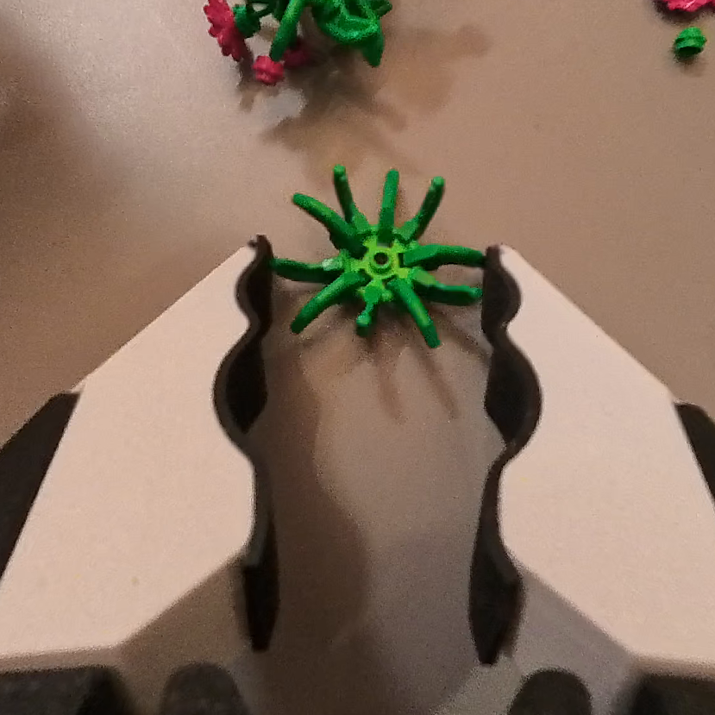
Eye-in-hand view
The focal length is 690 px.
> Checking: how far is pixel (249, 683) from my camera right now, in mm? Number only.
144
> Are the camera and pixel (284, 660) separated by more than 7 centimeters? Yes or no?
Yes
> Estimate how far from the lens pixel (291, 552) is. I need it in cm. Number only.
14.9
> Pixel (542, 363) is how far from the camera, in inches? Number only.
3.9
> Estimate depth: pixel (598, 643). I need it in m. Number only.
0.066
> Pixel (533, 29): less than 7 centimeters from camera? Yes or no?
No
